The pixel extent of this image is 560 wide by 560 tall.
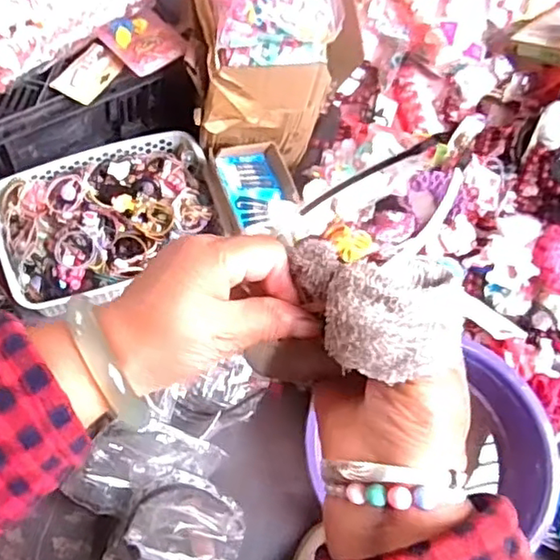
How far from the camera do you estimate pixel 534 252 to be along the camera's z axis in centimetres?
91.9

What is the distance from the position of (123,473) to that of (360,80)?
72.8 centimetres

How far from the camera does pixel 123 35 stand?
2.456 feet

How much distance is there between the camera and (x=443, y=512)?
10.57 inches

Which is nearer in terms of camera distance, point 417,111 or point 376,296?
point 376,296

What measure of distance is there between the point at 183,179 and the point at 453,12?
496 millimetres

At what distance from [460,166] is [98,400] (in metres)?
0.81

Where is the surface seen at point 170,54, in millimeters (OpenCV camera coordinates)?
(-138, -271, 728)

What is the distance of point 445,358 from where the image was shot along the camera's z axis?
0.955 feet

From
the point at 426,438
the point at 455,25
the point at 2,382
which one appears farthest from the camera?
the point at 455,25

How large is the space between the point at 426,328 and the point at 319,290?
52mm

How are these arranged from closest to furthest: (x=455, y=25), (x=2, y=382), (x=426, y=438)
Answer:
(x=2, y=382) → (x=426, y=438) → (x=455, y=25)

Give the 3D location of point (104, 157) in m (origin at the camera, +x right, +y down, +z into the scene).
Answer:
(-0.248, -0.169, 0.811)

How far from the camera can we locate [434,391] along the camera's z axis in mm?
283

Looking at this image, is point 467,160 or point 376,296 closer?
point 376,296

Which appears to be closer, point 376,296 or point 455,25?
point 376,296

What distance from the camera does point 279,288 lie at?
0.31 meters

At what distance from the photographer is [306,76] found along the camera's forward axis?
2.367 ft

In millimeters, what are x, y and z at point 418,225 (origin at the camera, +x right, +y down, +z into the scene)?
(192, -78, 948)

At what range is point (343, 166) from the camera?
89.8 cm

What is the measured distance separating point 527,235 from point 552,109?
22.6cm

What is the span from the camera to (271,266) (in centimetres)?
30.7

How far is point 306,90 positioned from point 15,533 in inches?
25.60
